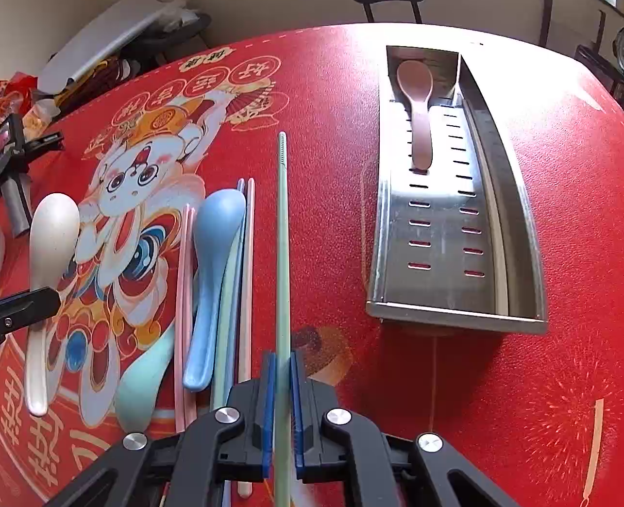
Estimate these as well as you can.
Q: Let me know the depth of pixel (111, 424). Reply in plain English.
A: From the viewpoint of this photo, pixel (111, 424) is 16.0 cm away.
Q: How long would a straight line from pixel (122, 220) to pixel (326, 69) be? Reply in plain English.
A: As the crow flies, pixel (122, 220) to pixel (326, 69) is 28.8 cm.
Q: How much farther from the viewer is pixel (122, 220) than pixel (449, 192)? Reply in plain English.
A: Seen from the camera, pixel (122, 220) lies further off than pixel (449, 192) by about 5.1 cm.
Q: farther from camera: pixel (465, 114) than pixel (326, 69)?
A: No
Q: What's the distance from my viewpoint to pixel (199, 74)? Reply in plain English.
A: Looking through the camera, pixel (199, 74) is about 37.8 cm away.
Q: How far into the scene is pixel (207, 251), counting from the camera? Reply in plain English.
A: Seen from the camera, pixel (207, 251) lies at a depth of 19.1 cm.
